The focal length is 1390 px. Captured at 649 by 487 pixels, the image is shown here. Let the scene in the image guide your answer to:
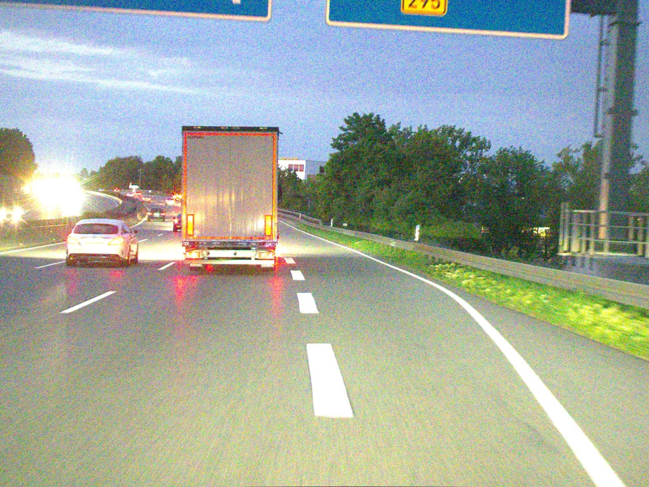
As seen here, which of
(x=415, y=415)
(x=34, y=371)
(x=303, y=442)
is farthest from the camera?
(x=34, y=371)

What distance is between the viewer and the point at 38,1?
103 feet

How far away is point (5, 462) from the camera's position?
8.65 meters

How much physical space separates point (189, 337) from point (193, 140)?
1799 centimetres

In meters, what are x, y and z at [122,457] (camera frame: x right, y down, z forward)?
(-1.29, 1.36, 8.90)

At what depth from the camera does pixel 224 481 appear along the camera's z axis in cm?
810

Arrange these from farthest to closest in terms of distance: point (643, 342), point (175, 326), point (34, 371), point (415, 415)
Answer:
point (175, 326) → point (643, 342) → point (34, 371) → point (415, 415)

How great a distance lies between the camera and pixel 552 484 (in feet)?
26.9

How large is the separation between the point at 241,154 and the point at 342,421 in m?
25.6

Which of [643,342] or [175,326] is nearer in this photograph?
[643,342]

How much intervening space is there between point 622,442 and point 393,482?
2209mm

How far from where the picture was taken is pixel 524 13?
31734 millimetres

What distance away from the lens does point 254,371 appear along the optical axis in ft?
45.3

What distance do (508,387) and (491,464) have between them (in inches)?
162

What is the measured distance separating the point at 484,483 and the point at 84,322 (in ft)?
40.4

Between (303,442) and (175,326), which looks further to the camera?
(175,326)

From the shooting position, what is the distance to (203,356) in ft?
49.7

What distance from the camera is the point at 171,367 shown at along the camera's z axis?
14106 millimetres

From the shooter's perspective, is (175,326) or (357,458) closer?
(357,458)

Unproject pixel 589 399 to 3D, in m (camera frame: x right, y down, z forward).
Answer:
(2.28, 1.33, 11.93)

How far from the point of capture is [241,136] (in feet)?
117

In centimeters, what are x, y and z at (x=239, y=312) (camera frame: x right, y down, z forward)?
(-135, 110, 2226)

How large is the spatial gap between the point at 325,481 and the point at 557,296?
14.7 metres
